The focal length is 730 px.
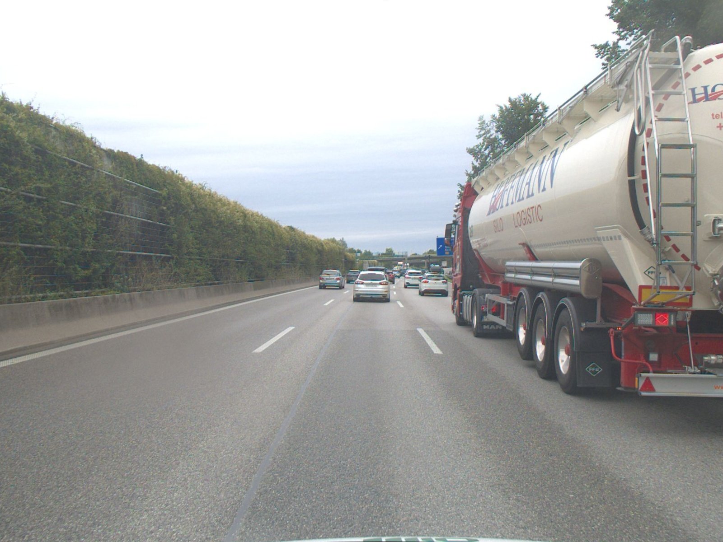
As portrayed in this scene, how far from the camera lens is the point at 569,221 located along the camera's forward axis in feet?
30.8

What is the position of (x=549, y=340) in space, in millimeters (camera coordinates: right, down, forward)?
(2705, 962, 10453)

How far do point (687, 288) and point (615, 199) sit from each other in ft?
4.84

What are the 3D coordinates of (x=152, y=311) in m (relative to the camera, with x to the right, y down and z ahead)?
(-6.01, 1.12, 21.14)

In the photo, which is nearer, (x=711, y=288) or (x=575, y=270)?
(x=711, y=288)

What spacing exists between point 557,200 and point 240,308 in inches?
771

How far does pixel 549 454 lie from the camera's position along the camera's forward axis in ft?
20.2

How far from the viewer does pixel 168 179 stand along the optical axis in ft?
85.1

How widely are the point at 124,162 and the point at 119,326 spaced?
5964 mm

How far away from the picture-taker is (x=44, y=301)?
15388mm

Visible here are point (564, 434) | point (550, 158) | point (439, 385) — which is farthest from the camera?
point (550, 158)

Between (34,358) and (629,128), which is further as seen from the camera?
(34,358)

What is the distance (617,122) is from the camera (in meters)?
7.85

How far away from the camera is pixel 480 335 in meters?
17.6

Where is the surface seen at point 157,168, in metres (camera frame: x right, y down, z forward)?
(-7.01, -3.35, 25.25)

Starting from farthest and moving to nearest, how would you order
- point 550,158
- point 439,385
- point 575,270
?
point 550,158 > point 439,385 > point 575,270

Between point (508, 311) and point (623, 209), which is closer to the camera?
point (623, 209)

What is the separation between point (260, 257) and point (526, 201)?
106 ft

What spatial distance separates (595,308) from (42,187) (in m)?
11.2

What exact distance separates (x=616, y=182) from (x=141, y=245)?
18.1m

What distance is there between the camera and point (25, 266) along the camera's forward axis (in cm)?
1552

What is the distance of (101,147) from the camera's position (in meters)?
19.6

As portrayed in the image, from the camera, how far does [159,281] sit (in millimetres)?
23408
